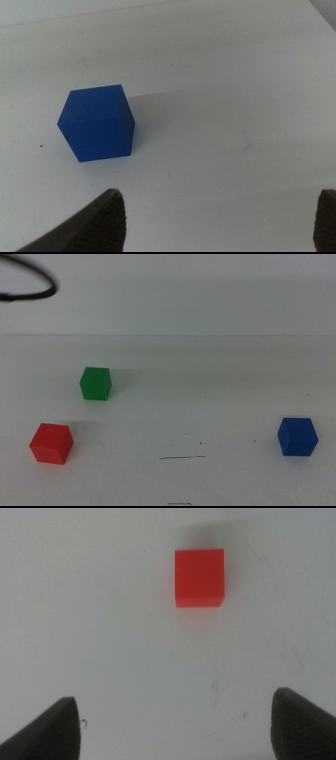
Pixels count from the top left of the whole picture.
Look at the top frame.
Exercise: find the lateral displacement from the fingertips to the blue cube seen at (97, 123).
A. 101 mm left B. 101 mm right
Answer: A
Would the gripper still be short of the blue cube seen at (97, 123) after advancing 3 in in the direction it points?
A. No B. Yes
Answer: B
